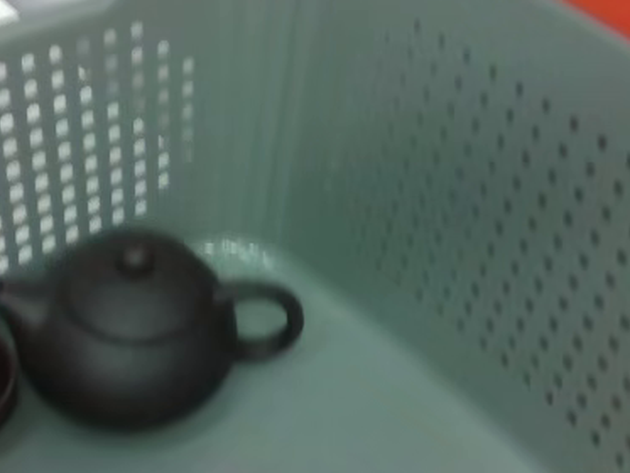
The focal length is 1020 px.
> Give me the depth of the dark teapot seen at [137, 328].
13.9 in
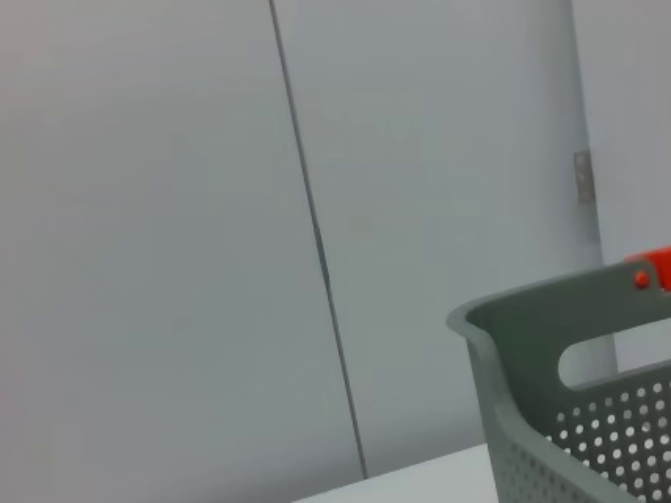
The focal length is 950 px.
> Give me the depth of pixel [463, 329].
17.8 in
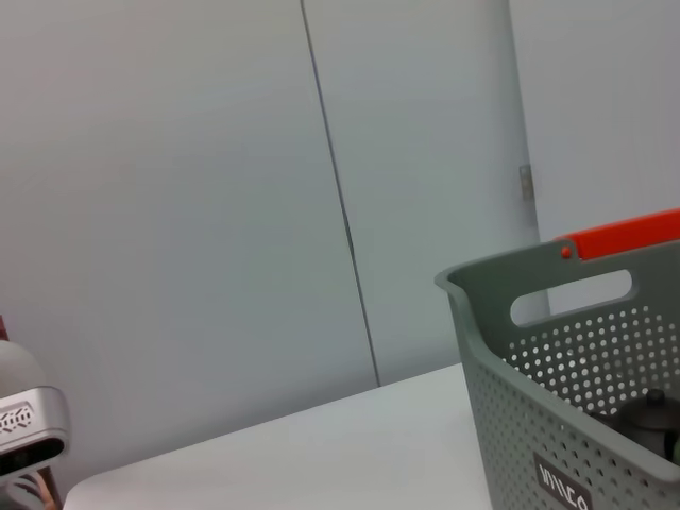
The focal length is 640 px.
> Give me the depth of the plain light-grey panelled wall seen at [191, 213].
29.6 in
